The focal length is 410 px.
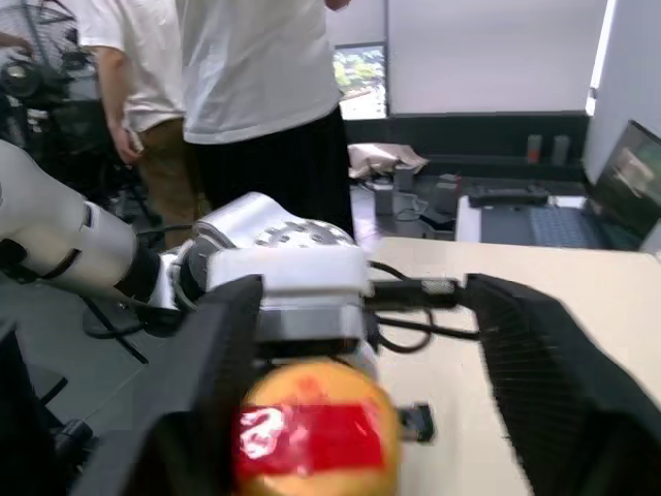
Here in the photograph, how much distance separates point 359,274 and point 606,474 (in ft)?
0.217

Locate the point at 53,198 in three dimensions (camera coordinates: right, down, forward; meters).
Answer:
(-0.188, -0.035, 0.280)

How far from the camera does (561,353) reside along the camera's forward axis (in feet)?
0.227

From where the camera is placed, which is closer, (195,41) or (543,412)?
(543,412)

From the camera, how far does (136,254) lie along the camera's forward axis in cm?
32.9

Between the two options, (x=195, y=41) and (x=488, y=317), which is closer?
(x=488, y=317)

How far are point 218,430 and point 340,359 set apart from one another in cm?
5.3

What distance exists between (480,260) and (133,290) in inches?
17.81

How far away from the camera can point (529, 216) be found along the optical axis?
37.36 inches

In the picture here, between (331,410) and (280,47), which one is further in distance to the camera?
(280,47)

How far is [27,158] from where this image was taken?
27.7 centimetres

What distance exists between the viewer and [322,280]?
109 mm

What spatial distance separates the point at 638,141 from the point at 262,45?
794 mm

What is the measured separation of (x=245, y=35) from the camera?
2.680 feet

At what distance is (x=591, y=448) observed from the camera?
6.4cm

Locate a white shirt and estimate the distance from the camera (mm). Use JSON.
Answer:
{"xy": [259, 62], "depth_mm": 843}

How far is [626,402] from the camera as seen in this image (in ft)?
0.202

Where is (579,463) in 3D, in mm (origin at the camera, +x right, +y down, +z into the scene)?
(42, 35, 66)
